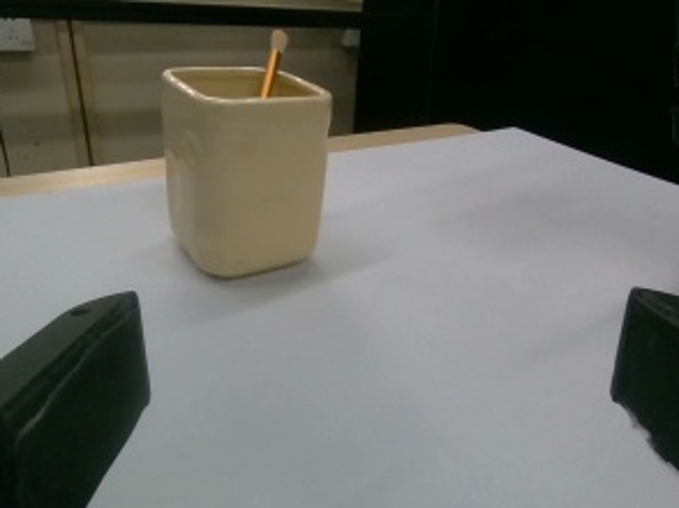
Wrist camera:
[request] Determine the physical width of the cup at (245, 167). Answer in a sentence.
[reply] That'd be about 93 mm.
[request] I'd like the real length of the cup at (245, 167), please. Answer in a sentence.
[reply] I'd say 135 mm.
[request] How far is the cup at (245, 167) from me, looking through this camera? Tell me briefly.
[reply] Looks like 269 mm.
